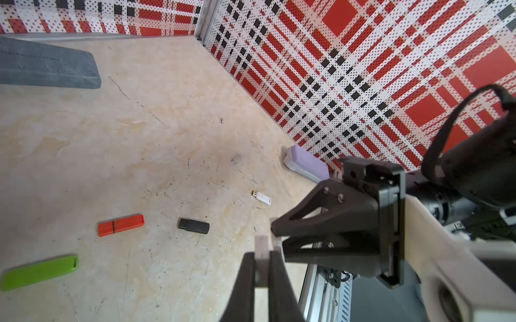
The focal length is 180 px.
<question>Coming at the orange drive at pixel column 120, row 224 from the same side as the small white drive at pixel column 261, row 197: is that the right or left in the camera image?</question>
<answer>right</answer>
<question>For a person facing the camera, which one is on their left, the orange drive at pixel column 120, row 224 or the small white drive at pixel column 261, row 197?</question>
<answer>the small white drive</answer>
